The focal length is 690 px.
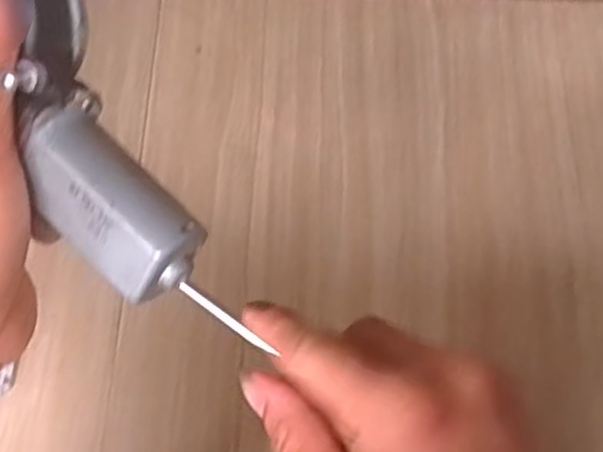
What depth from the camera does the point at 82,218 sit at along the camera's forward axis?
0.824 feet

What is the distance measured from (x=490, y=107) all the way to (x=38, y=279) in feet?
1.946

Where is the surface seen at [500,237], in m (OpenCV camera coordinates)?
(0.243, 0.014, 0.821)

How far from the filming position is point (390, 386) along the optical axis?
211 mm

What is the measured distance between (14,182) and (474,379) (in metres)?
0.170

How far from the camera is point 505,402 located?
73.7 cm

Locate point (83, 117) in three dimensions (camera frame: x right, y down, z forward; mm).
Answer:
(-77, -38, 257)

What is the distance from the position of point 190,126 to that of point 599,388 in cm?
58.5

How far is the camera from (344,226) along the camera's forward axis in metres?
0.839

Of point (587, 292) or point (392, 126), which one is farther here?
point (392, 126)

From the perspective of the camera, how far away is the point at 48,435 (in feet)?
2.450

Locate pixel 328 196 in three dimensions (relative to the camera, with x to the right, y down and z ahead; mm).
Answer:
(35, -36, 858)

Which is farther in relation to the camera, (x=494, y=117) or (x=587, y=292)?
(x=494, y=117)

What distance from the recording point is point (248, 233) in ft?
2.759

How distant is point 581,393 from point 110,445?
51.8cm

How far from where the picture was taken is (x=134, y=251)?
9.60 inches

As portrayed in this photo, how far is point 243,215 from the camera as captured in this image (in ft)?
2.786

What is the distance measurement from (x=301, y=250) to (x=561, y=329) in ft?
1.041

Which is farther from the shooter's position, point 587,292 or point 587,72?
point 587,72

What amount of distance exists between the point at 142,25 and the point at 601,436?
2.521 ft

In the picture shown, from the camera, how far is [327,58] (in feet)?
3.041
